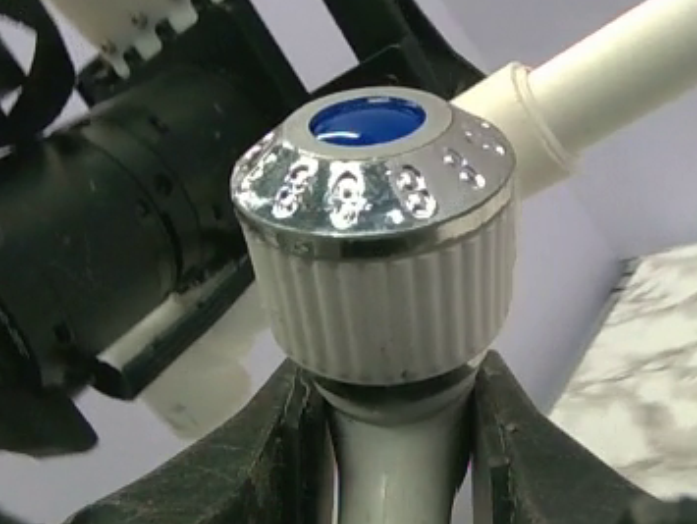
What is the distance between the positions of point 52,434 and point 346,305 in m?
0.125

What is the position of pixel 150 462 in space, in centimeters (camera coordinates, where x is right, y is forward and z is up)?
(-15.0, 60.4, -15.3)

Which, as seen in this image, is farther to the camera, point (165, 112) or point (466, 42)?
point (466, 42)

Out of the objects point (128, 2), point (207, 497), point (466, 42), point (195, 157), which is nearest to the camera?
point (207, 497)

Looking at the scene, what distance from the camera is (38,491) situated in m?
0.561

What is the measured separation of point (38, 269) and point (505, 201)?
0.405 ft

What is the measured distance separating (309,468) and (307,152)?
4.2 centimetres

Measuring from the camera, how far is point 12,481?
554mm

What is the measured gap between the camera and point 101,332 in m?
0.194

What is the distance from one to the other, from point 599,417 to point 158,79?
1.935 ft

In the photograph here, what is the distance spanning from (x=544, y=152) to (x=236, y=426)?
4.40 inches

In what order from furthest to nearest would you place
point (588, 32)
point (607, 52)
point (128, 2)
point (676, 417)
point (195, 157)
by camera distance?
point (588, 32) > point (676, 417) > point (128, 2) > point (195, 157) > point (607, 52)

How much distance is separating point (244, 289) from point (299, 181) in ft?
0.475

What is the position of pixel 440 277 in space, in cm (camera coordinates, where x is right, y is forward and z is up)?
(1.1, 9.2, -0.2)

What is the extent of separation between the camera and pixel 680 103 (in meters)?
0.763

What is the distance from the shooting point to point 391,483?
0.114 meters

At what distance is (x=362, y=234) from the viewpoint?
88 millimetres

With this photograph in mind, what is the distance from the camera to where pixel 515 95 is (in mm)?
186

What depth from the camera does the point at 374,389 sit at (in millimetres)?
108

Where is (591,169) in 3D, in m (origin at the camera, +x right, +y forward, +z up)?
(0.290, 0.894, 0.110)

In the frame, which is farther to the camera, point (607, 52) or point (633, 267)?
point (633, 267)

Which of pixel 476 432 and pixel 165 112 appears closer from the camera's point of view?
pixel 476 432

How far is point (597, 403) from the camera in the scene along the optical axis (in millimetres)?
726
